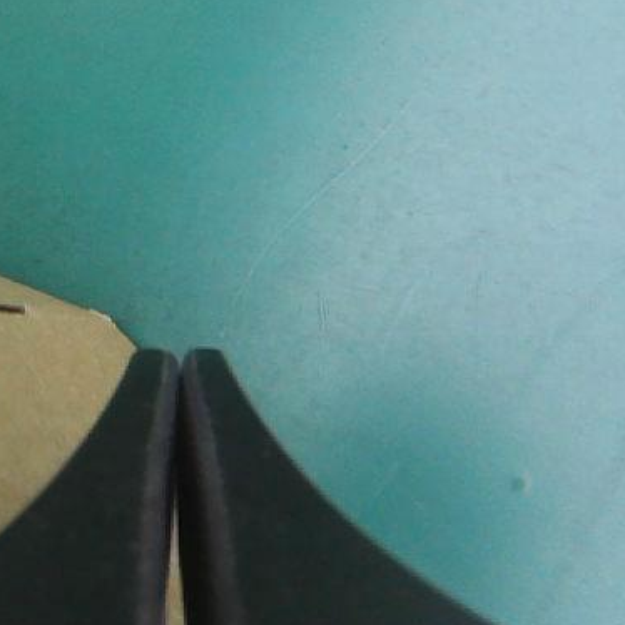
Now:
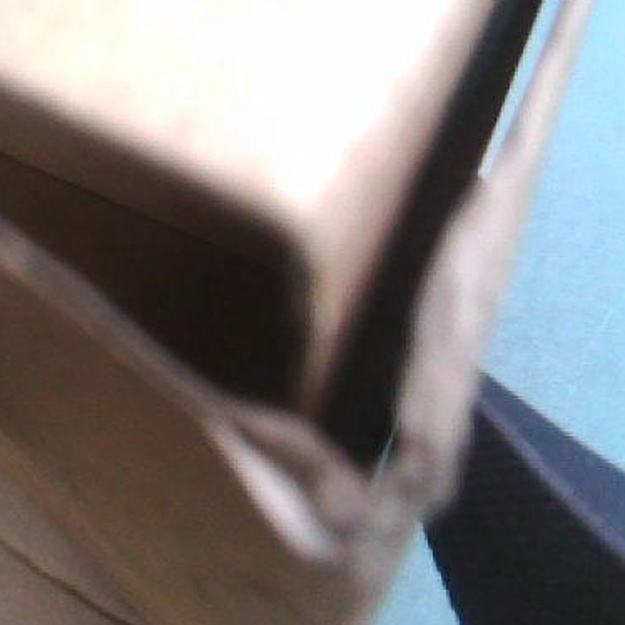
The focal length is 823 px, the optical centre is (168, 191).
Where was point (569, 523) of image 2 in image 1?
on the gripper
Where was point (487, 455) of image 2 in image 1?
on the gripper
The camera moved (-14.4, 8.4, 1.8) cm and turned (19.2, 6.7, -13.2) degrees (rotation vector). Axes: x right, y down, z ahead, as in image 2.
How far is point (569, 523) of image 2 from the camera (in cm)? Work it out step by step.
Match in image 1: it moves with the camera, so can't triangulate
Estimated depth ≈ 8.0 cm
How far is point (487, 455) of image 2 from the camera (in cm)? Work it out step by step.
Match in image 1: it moves with the camera, so can't triangulate
Estimated depth ≈ 9.8 cm
